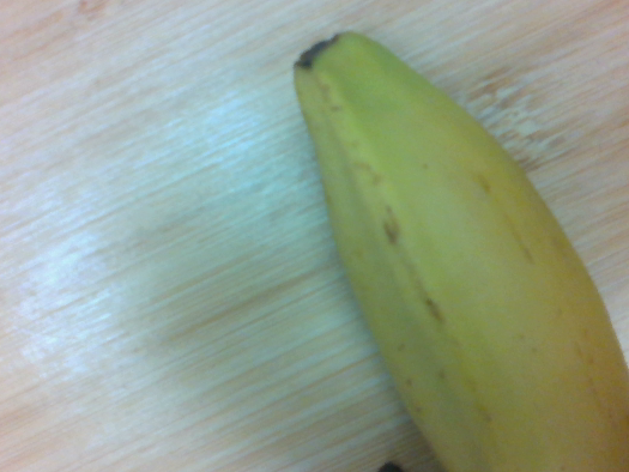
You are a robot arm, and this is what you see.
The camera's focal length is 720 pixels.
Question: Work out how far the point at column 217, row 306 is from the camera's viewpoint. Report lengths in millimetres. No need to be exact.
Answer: 129 millimetres

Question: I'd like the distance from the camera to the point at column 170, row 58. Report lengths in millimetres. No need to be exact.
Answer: 123 millimetres

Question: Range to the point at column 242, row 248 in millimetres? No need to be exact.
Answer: 128 millimetres

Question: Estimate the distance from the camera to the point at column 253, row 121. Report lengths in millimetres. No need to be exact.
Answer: 125 millimetres

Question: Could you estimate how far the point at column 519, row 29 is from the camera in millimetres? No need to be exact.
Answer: 122 millimetres

